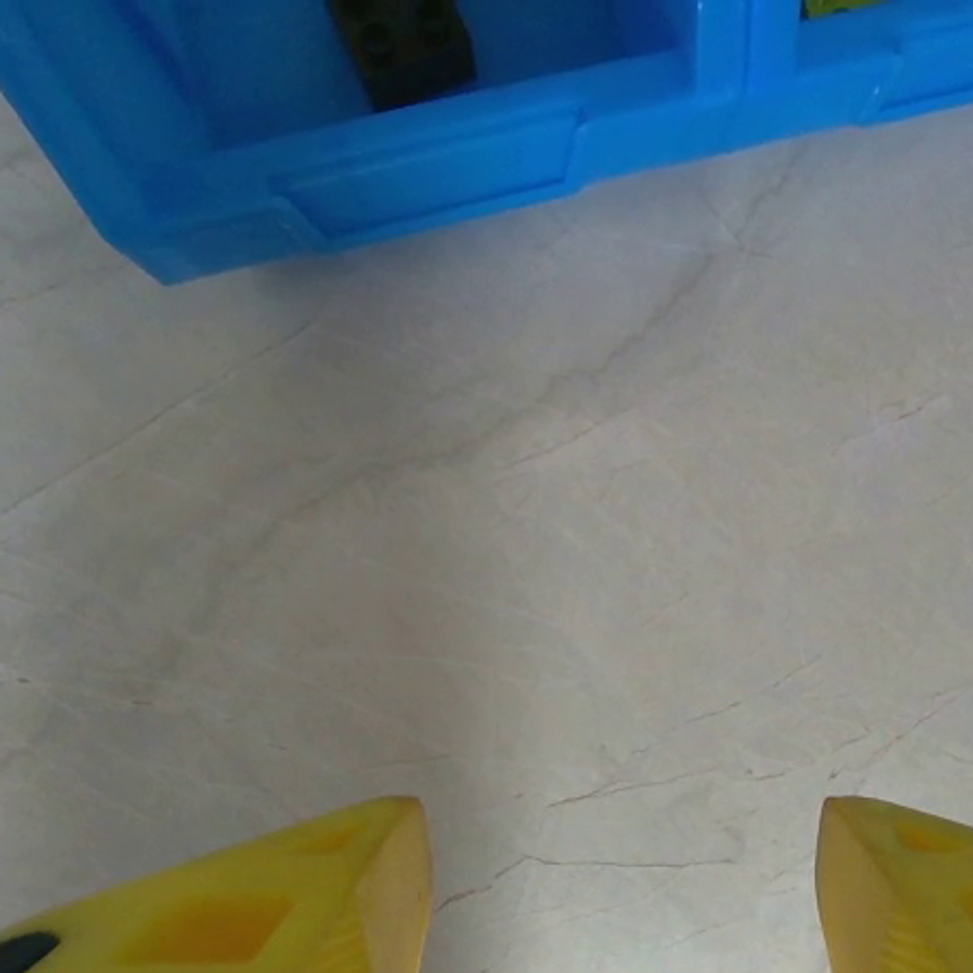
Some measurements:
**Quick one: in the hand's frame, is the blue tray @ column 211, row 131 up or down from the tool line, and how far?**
67mm up

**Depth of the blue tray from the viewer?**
244mm

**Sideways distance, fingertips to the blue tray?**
117mm to the left

